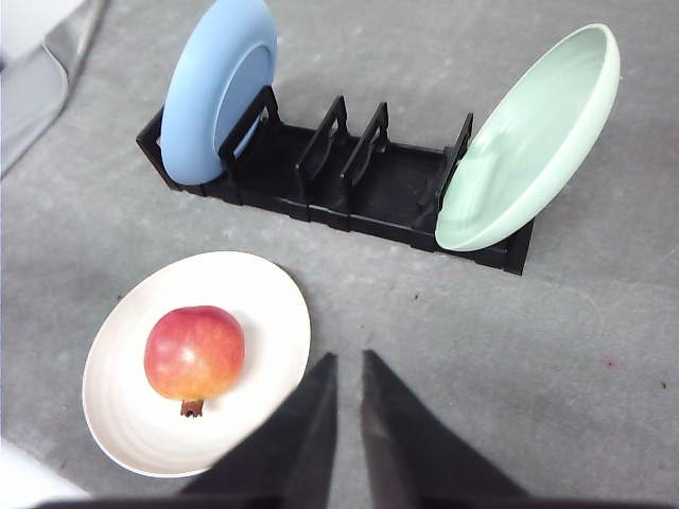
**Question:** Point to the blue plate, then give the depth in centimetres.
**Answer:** x=218, y=86, 41.3 centimeters

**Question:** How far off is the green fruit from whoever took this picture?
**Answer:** Not visible.

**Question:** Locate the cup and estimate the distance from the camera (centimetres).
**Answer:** Cup not found.

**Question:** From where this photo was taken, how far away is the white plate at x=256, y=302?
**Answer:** 45.6 centimeters.

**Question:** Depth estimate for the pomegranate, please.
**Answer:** 35.6 centimeters.

